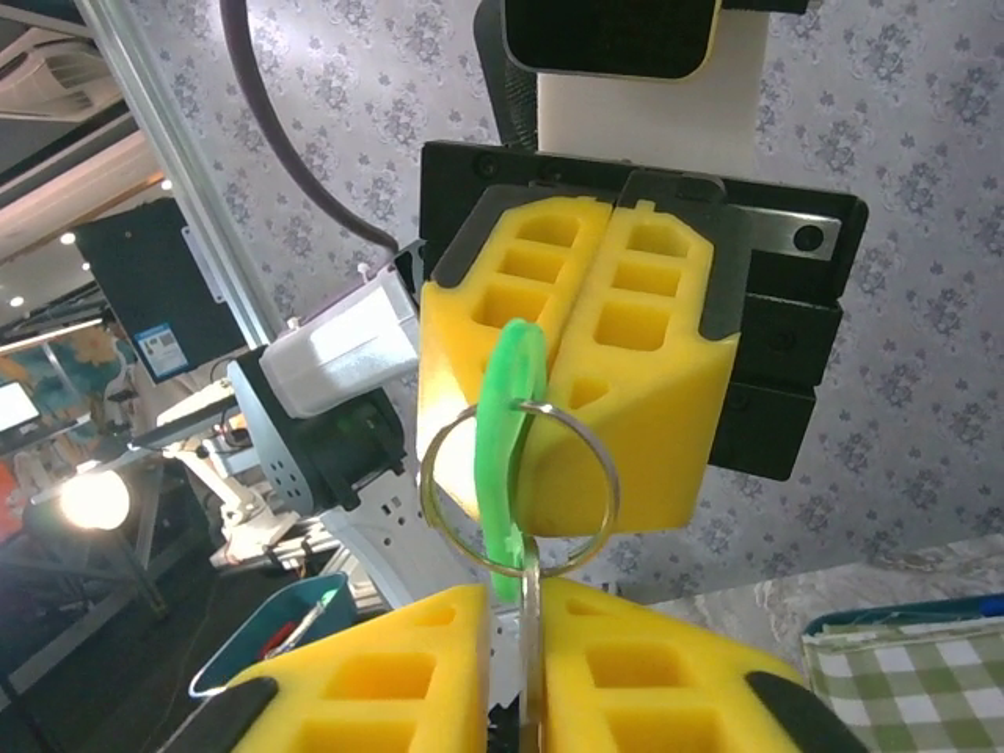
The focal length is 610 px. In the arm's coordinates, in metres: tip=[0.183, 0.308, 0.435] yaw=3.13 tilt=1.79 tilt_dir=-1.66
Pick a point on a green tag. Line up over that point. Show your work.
Green tag: at (518, 364)
Going straight down, the gripper lands at: (511, 609)
Error right in the picture ≈ 0.015 m
Error up in the picture ≈ -0.016 m (measured parallel to the ground, though from here the point appears above the landing spot)
Picture right, in the arm's axes = (cos(yaw), sin(yaw)) = (cos(3.13), sin(3.13)) = (-1.000, 0.012)
Picture up, in the arm's axes = (-sin(yaw), cos(yaw)) = (-0.012, -1.000)
Move = error right · picture right + error up · picture up = 0.015 · (-1.000, 0.012) + (-0.016) · (-0.012, -1.000) = (-0.015, 0.016) m
Goal = tip + move = (0.183, 0.308) + (-0.015, 0.016) = (0.168, 0.324) m
Length of the move = √((-0.015)² + 0.016²) = 0.022 m
Lined up already (within 0.02 m)? 0.022 ≥ 0.02, so no
